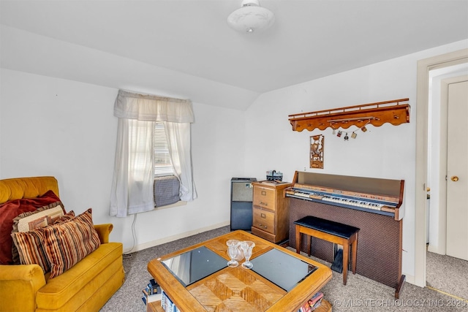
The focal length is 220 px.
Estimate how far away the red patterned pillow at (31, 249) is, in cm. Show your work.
Endpoints: (33, 229), (44, 274)
Real span ≈ 32.2 cm
Apparent span = √((44 - 33)² + (274 - 229)²) = 46 px
Depth = focal length × real span / apparent span = 220 × 32.2 / 46 = 154.0 cm
